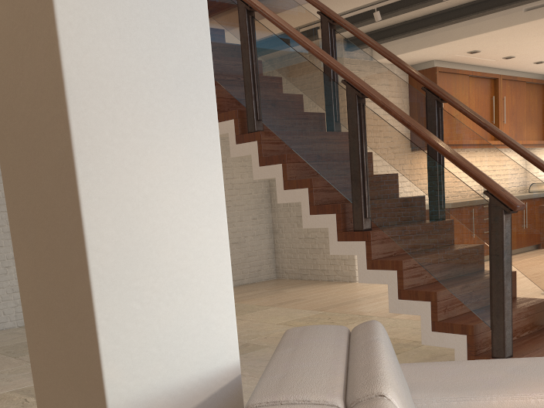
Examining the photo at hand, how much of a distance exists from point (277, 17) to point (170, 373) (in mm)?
3771

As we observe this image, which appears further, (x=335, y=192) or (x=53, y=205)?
(x=335, y=192)

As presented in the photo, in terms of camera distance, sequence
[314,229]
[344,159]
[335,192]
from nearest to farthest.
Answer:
1. [344,159]
2. [335,192]
3. [314,229]

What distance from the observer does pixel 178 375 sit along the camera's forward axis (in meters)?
1.80

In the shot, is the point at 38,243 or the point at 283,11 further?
the point at 283,11

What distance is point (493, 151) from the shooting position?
4.85 meters

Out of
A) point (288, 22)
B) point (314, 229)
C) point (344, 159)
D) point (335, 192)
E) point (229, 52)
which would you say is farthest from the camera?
point (314, 229)

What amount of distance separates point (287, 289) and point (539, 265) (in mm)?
4493

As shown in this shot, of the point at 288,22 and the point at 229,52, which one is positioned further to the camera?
the point at 288,22

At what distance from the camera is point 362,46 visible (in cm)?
868

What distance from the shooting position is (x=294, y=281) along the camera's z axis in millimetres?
9488

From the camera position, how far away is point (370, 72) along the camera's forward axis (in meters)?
5.63

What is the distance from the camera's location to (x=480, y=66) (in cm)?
1021

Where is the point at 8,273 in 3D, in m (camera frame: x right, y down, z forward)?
(-2.86, 0.75, 7.34)

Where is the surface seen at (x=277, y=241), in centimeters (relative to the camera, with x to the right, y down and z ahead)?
(8, 55, 995)

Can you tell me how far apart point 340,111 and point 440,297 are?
4.68 ft

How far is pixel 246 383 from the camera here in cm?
431

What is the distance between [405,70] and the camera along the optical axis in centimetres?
532

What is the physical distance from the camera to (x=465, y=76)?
392 inches

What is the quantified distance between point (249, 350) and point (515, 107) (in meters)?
7.38

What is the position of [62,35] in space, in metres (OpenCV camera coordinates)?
(-0.48, -0.38, 1.65)

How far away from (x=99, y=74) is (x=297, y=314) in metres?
5.34

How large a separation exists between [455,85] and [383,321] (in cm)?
483
